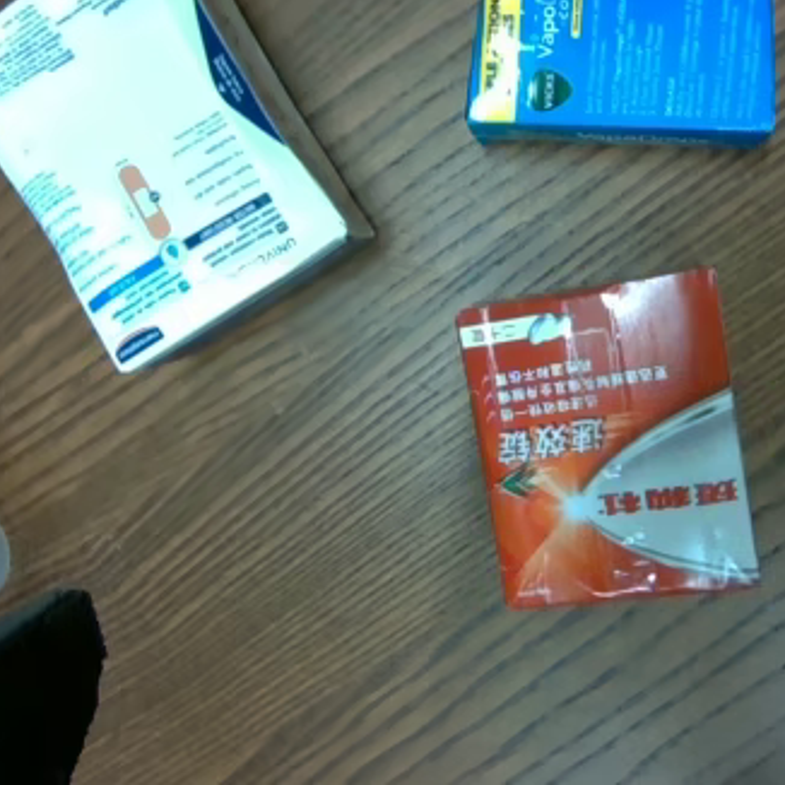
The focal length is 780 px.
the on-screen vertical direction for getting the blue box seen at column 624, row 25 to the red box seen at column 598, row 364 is down
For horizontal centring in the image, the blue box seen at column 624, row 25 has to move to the left.
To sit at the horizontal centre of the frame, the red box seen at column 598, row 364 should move left.
